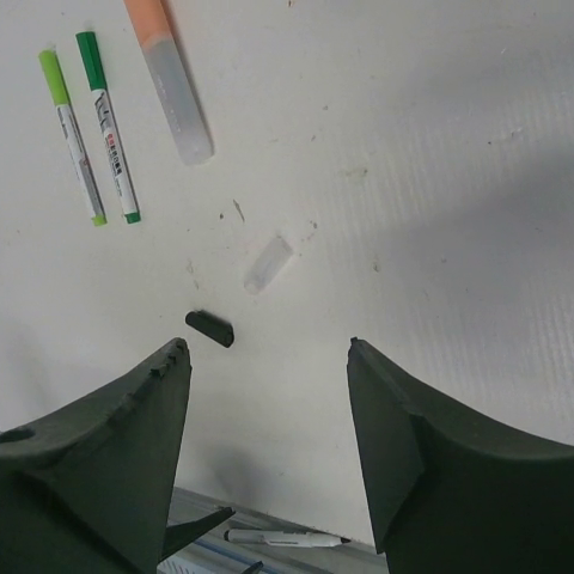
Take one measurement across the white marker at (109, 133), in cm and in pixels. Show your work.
Physical span ≈ 13.7 cm
Opposite edges: (84, 33), (132, 223)
Apparent span = √((132 − 84)² + (223 − 33)²) = 196 px
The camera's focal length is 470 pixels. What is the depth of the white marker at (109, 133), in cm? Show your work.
Distance from the camera = focal length × physical span / apparent span = 470 × 13.7 / 196 = 32.9 cm
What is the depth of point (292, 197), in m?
0.269
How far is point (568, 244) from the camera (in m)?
0.191
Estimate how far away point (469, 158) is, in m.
0.205
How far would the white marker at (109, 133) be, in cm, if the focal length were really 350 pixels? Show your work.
Distance from the camera = focal length × physical span / apparent span = 350 × 13.7 / 196 = 24.5 cm
